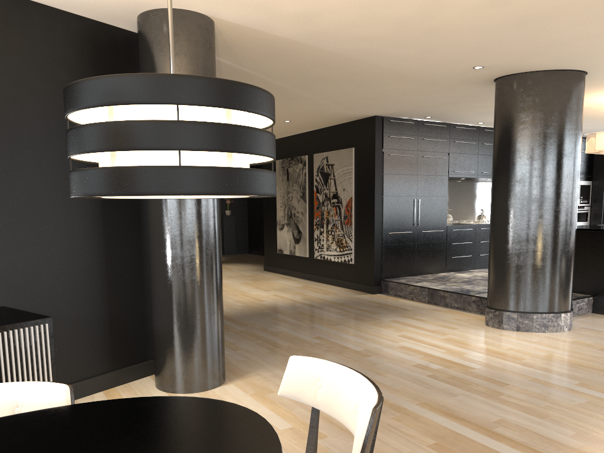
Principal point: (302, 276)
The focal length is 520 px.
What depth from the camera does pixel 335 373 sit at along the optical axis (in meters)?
1.91

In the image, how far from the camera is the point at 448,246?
8944mm

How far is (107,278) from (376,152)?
5107mm

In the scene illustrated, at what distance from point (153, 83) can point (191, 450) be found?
2.93 ft

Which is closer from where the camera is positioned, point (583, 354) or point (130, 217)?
point (130, 217)

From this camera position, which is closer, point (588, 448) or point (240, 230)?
point (588, 448)

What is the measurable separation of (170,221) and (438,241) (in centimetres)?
601

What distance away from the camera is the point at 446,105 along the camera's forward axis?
7166 millimetres

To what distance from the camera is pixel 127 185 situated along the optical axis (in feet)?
3.78

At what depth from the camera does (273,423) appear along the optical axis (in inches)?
132

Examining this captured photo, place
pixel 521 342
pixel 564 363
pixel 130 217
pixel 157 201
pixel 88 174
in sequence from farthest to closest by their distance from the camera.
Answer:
pixel 521 342, pixel 564 363, pixel 130 217, pixel 157 201, pixel 88 174

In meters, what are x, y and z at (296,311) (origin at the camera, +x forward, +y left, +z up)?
(6.91, 0.07, -0.47)

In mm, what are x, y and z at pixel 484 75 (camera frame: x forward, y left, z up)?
(5508, -1931, 2122)

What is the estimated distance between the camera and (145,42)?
364 cm

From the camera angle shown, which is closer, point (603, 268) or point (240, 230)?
point (603, 268)

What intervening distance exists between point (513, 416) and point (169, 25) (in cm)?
313

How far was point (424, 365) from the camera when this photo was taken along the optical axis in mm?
4530

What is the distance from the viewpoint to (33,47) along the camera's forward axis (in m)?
3.42

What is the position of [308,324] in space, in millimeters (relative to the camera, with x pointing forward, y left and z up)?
(6185, -81, -567)

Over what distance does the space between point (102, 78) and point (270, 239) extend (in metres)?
9.91

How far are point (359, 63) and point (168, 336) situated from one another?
10.2 ft

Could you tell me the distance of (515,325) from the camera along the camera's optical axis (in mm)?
5720

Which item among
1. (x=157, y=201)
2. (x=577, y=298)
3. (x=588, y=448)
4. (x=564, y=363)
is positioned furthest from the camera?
(x=577, y=298)
